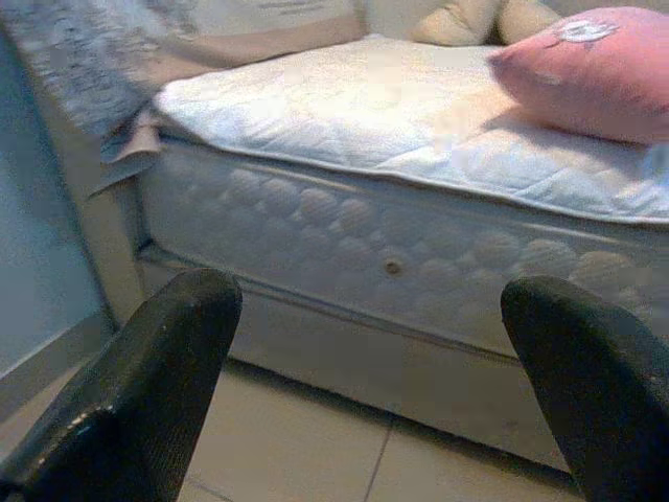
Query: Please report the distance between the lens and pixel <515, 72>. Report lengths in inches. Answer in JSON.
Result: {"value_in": 21.3}
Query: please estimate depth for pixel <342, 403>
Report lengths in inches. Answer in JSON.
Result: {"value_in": 34.1}
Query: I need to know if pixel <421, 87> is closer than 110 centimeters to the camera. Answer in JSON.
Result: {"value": true}
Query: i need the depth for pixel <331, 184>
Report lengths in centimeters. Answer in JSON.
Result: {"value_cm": 63.5}
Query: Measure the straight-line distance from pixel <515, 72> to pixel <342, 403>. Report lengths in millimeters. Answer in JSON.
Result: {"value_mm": 665}
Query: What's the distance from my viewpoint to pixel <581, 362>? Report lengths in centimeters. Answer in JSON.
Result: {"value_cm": 7.4}
